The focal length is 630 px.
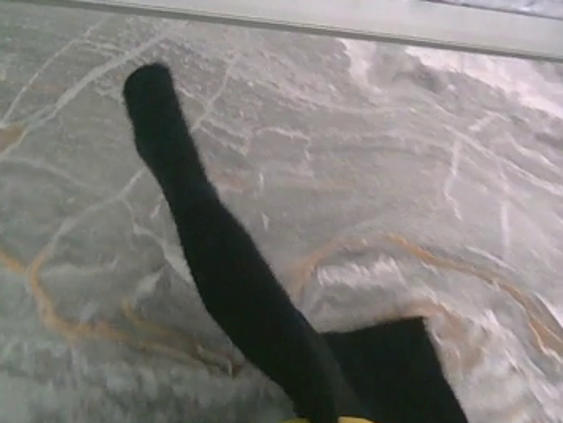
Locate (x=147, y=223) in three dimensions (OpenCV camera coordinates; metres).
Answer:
(-0.051, 0.005, 0.239)

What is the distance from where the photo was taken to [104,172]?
240 mm

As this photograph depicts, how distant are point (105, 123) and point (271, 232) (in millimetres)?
76

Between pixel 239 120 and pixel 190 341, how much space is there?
0.089m

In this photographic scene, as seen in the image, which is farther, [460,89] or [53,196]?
[460,89]

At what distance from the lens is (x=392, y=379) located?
0.795ft

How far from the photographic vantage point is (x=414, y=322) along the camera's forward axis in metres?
0.251

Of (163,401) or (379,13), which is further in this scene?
(379,13)

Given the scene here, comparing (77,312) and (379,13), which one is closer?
(77,312)

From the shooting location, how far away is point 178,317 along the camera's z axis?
0.235 meters

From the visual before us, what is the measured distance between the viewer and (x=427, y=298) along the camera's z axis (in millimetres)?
255

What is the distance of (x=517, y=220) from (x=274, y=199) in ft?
0.356

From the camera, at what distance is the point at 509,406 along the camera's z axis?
253 millimetres

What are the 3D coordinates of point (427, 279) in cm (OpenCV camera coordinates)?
(6.0, 2.8, 25.6)

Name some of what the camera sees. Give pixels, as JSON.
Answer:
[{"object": "t-shirt", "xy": [229, 269]}]

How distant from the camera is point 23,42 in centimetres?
24.3

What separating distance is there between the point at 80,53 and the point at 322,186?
10.8cm

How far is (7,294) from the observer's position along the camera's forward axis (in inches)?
8.88
